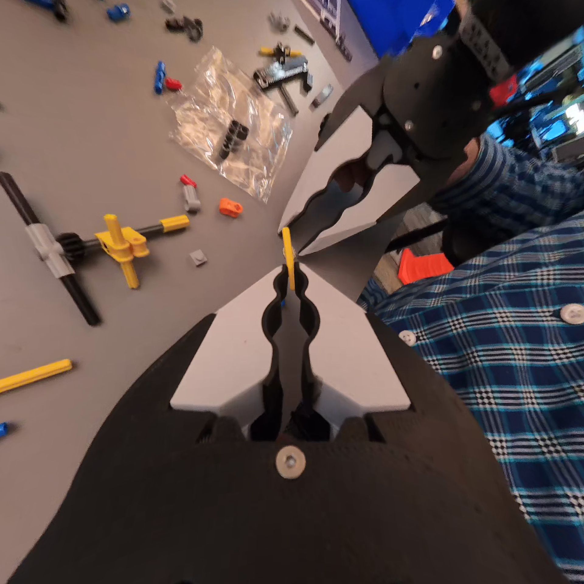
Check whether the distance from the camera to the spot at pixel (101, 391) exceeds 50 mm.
Yes.
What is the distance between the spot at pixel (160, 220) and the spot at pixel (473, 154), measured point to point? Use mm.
roughly 311 mm
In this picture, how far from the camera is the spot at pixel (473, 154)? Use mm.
It's roughly 259 mm from the lens.
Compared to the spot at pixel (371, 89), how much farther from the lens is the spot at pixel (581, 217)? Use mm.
By about 42 mm.
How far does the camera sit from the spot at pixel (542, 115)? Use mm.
Its depth is about 4224 mm.
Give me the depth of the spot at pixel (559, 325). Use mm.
The camera is 136 mm from the spot at pixel (559, 325).
